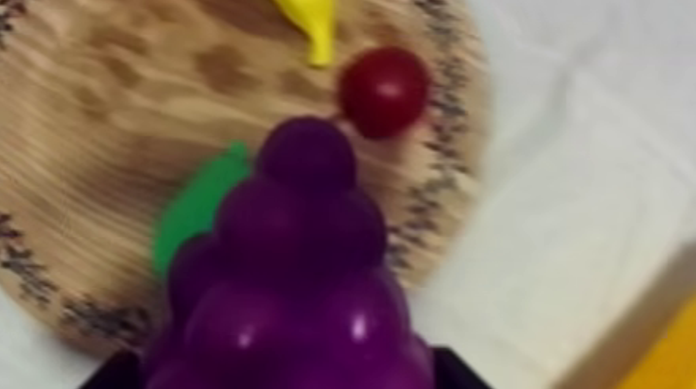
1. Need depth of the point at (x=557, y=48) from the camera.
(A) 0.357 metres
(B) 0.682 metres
(A) 0.357 metres
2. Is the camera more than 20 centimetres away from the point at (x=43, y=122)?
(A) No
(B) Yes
(B) Yes
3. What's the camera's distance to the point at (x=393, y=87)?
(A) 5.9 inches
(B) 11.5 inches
(B) 11.5 inches
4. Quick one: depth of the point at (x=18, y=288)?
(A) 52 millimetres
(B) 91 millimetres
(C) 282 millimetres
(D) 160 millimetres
(C) 282 millimetres
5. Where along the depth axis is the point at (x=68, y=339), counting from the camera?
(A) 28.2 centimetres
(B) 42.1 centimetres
(A) 28.2 centimetres
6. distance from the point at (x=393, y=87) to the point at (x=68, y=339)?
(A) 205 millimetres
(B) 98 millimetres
(A) 205 millimetres
